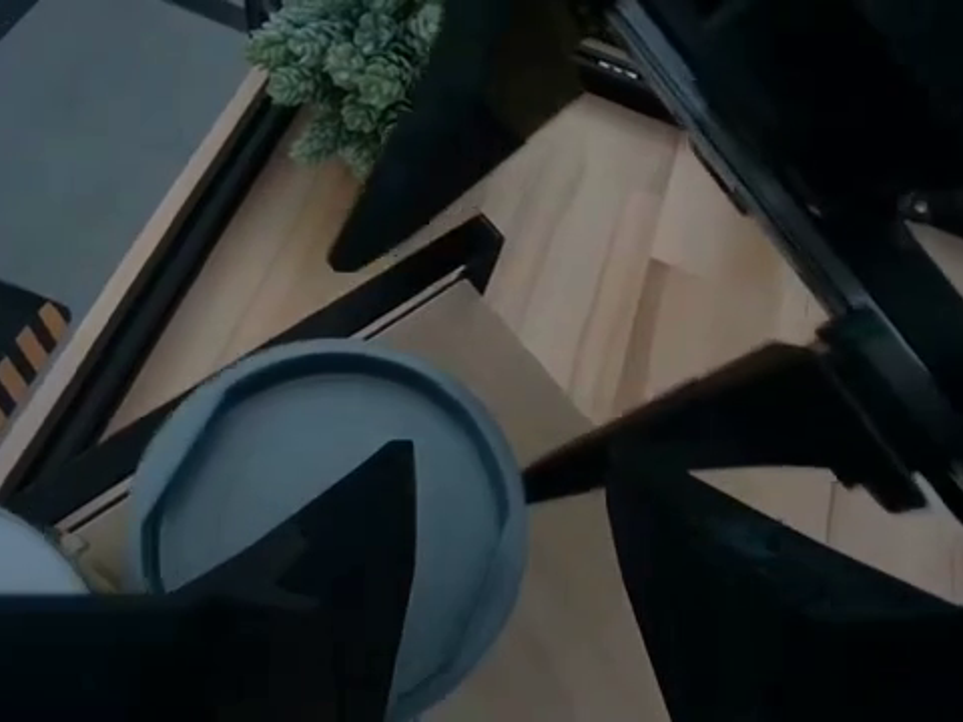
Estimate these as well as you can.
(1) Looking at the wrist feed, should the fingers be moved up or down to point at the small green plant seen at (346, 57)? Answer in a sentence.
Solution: In image space, the end effector points at the small green plant seen at (346, 57) after moving up.
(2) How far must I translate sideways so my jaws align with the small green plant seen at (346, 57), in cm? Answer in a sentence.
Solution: Centering the tool tip on the small green plant seen at (346, 57) calls for a sideways translation of 6.5 cm left.
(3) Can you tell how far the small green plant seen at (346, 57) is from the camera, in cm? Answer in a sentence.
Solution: The small green plant seen at (346, 57) appears at a camera distance of 29.3 cm.
